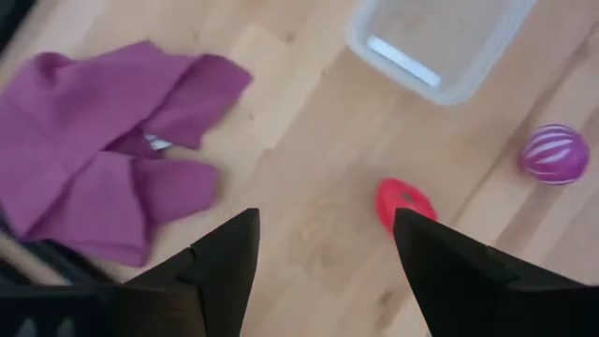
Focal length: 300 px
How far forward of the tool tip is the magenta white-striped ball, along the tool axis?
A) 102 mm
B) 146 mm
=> B
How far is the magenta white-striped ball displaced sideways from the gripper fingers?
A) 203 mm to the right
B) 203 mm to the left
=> A
